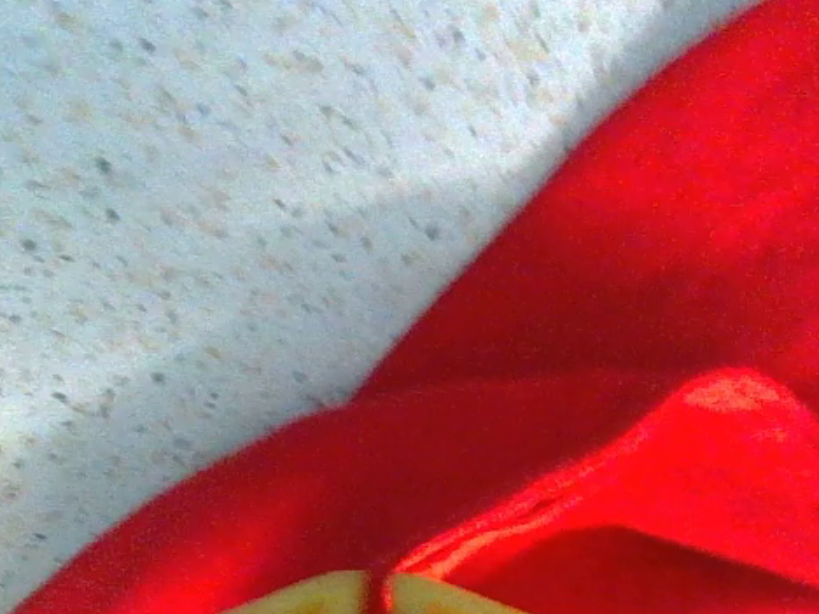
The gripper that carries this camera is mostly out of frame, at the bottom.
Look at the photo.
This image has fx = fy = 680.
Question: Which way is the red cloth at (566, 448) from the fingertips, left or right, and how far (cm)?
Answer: 3.0 right

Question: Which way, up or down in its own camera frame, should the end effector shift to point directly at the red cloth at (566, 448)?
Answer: up

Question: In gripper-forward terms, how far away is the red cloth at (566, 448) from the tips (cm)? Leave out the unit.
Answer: 2.3

